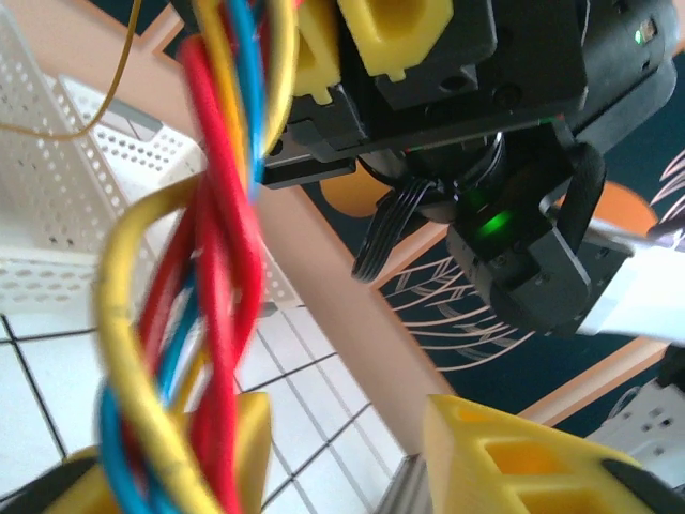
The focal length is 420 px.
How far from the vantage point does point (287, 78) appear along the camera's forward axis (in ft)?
0.203

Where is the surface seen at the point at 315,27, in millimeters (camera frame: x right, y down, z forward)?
(-5, -44, 79)

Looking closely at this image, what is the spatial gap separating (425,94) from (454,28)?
0.69 inches

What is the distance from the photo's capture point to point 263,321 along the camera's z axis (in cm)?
60.0

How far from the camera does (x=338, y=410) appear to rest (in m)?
0.605

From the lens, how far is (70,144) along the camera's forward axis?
0.362 meters

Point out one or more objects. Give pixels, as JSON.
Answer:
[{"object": "cables", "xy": [218, 268]}]

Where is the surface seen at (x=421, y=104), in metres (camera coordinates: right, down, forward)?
(0.020, -0.038, 0.103)

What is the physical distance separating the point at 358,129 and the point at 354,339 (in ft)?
2.336

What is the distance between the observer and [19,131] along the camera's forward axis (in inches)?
15.17

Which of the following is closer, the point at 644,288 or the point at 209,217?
the point at 209,217

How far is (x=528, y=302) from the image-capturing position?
19.6 cm

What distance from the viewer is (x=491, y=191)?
0.645 ft

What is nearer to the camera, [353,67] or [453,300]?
[353,67]

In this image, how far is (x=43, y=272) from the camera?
27.8 centimetres

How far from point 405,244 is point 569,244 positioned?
584mm

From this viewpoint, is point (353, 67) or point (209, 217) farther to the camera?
point (353, 67)

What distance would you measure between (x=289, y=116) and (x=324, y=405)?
1.761 feet
